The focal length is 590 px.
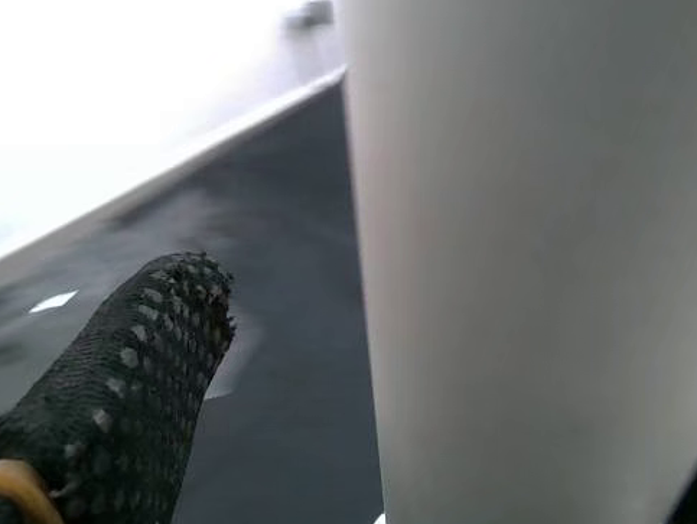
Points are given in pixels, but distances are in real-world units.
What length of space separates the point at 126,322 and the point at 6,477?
20mm

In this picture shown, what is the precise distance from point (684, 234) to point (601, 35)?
0.015m

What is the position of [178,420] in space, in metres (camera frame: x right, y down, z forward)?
(-0.020, 0.019, 0.070)

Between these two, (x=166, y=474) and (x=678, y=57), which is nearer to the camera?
(x=678, y=57)

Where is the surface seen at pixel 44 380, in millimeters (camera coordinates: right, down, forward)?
(-32, 12, 61)

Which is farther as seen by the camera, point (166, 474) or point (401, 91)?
point (166, 474)

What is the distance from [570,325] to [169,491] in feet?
0.158

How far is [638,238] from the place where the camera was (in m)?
0.038

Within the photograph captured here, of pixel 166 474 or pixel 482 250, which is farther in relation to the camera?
pixel 166 474

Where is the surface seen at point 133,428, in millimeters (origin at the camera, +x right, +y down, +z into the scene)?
(-23, 17, 61)

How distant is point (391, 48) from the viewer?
3.7 centimetres

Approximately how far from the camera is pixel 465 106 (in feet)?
0.116

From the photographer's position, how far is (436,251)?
42 mm

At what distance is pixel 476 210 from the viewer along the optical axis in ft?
0.126

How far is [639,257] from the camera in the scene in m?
0.038

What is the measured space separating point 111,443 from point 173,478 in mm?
11

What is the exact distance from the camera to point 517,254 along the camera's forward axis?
0.039m

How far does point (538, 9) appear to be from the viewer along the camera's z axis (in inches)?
1.25

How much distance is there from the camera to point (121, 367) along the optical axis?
0.206 ft

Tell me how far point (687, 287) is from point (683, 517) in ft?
0.125
